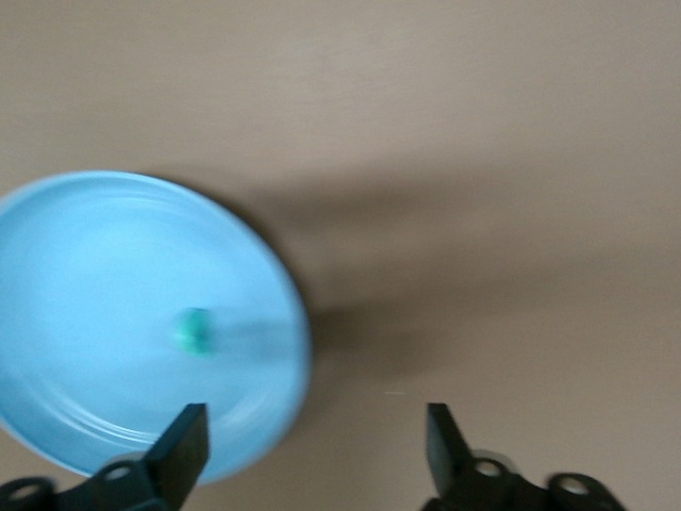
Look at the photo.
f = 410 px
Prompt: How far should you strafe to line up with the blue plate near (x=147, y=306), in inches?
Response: left by 4.3 in

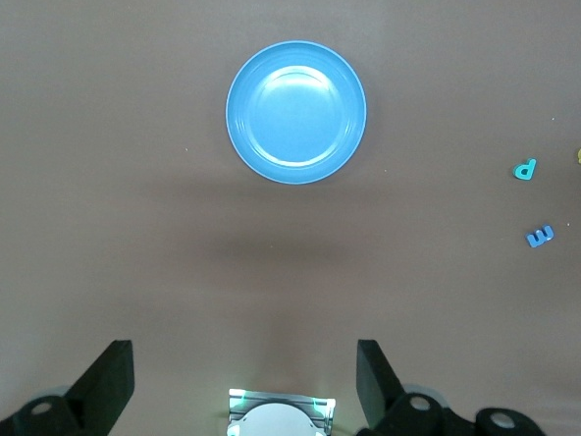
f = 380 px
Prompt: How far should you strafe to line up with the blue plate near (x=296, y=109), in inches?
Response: right by 1.9 in

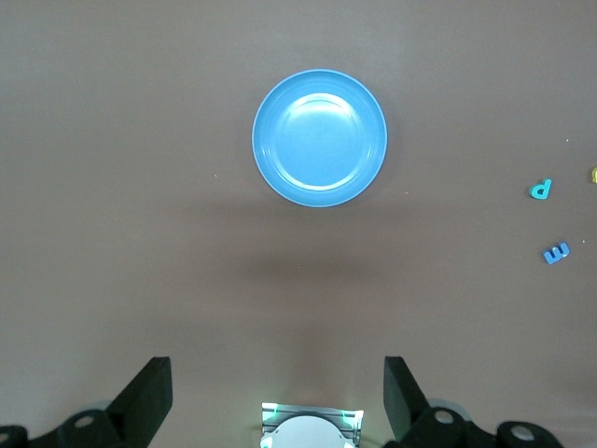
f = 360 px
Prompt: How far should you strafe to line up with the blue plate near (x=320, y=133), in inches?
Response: right by 1.5 in

